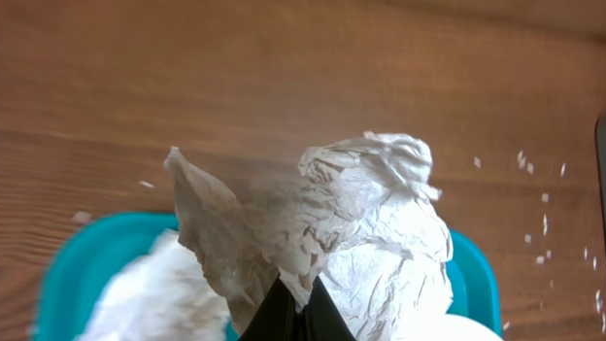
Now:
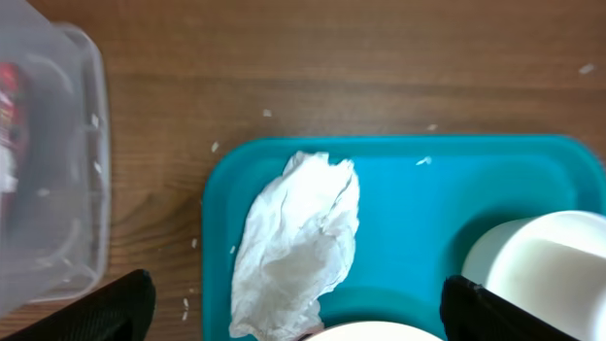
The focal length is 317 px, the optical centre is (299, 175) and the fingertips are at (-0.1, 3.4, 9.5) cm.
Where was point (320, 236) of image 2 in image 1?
[178, 328]
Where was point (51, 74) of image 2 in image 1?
out of view
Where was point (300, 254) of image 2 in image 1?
out of view
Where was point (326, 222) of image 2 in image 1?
[190, 311]
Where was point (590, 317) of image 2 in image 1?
out of view
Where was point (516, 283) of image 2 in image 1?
out of view
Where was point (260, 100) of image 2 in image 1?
[143, 169]
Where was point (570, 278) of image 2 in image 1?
out of view
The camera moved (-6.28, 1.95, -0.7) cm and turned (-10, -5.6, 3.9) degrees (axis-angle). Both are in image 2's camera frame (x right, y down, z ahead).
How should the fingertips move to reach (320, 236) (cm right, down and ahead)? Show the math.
In image 1: (178, 328)
Lens distortion: small
With the camera's turn undone = (178, 328) rotated by (10, 5.6, -3.9) degrees = (227, 267)
Shift in x = 227 - 320 = -93 px
Pixels from centre = 227 - 299 = -72 px
Depth = (focal length · move right - pixels from centre · move ahead) / shift = (317 · (-6.28) - (-72) · (-0.7)) / (-93) = (-1990.76 - 50.4) / (-93) = -2041.16 / (-93) = 21.9 cm
Right of the camera = (x - centre x) · depth / focal length = (320 - 299) · 21.9 / 317 = 1.5 cm
Down from the camera = (y - centre y) · depth / focal length = (236 - 175) · 21.9 / 317 = 4.2 cm
Offset = (right, down, depth) - fingertips = (1.5, 4.2, 21.9) - (-0.1, 3.4, 9.5) = (1.6, 0.8, 12.4) cm
Between the fingers? no
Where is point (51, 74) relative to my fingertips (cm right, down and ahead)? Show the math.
In image 1: out of view, so can't triangulate
Depth ≈ 21.8 cm
Right of the camera ≈ -17.3 cm
Down from the camera ≈ -7.1 cm
Offset = (right, down, depth) - fingertips = (-17.3, -7.1, 21.8) - (-0.1, 3.4, 9.5) = (-17.2, -10.5, 12.3) cm
Between the fingers? no
